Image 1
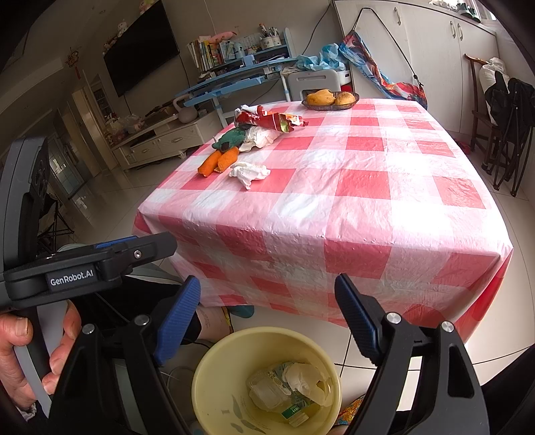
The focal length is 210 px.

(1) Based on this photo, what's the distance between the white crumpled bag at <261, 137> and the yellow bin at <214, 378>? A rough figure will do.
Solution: roughly 41 cm
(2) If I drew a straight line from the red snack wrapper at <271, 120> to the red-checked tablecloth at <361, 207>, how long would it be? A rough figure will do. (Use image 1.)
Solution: roughly 20 cm
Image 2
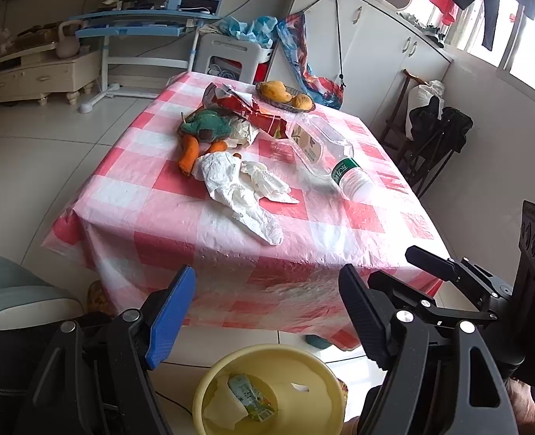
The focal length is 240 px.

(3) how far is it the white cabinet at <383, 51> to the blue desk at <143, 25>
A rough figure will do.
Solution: roughly 133 cm
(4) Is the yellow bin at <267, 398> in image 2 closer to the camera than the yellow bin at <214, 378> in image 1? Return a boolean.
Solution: false
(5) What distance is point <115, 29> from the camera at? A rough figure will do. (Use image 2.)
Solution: roughly 63 cm
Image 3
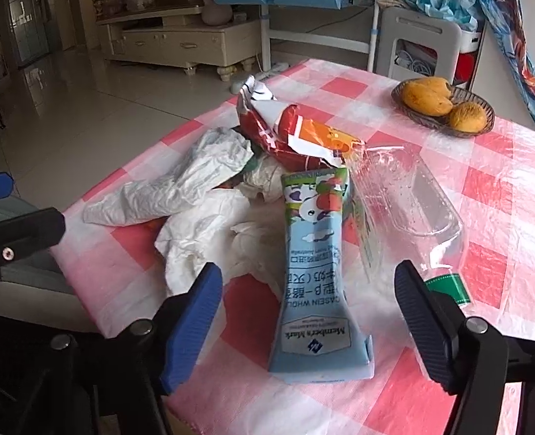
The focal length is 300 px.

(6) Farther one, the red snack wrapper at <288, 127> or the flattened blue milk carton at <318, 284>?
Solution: the red snack wrapper
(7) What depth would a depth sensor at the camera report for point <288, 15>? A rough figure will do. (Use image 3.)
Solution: roughly 135 cm
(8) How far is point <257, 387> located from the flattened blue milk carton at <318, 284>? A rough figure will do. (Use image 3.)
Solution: roughly 7 cm
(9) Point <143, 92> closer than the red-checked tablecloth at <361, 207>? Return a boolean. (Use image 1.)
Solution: false
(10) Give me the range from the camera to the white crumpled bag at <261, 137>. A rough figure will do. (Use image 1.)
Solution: roughly 30 cm
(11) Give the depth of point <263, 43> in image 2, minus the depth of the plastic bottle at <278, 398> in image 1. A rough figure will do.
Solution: 67 cm
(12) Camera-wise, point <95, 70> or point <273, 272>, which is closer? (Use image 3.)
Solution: point <273, 272>
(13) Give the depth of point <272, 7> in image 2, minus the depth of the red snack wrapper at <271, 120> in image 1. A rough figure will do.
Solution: 73 cm
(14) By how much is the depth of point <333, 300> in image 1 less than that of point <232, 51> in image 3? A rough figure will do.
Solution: 113 cm
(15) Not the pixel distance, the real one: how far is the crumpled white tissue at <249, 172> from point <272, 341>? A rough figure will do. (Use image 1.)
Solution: roughly 27 cm
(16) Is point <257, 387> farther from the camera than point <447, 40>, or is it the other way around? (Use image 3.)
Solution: point <447, 40>
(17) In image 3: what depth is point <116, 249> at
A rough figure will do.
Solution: roughly 22 cm
